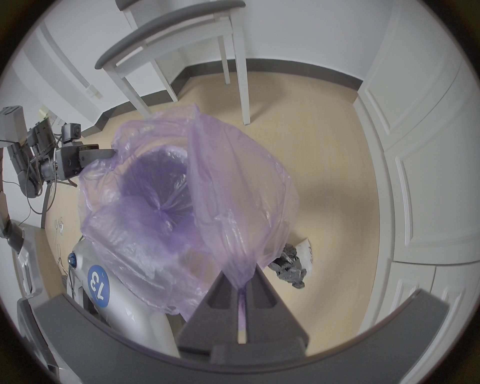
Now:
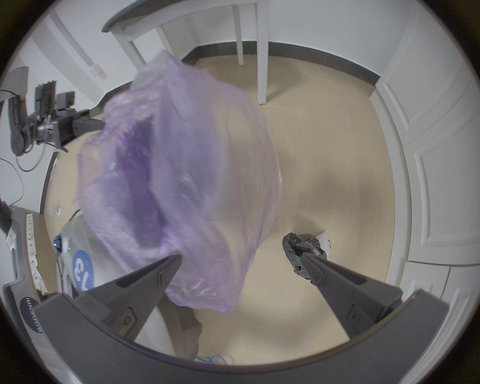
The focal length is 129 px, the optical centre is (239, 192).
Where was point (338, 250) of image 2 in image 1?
[322, 256]
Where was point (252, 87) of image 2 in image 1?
[238, 107]
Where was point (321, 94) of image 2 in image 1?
[304, 108]
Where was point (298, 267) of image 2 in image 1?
[278, 272]
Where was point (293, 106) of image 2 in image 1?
[276, 123]
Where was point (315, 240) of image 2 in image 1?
[291, 249]
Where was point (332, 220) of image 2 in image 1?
[314, 228]
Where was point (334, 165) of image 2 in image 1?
[315, 177]
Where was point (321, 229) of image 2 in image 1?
[303, 238]
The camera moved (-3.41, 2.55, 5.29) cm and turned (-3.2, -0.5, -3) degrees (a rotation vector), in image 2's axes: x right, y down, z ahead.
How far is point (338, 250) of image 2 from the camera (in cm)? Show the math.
Same point in image 1: (322, 256)
Lens distortion: too large to triangulate
Estimated depth ≈ 30.2 cm
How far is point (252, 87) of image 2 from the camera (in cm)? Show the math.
Same point in image 1: (238, 107)
Lens distortion: too large to triangulate
Estimated depth ≈ 46.9 cm
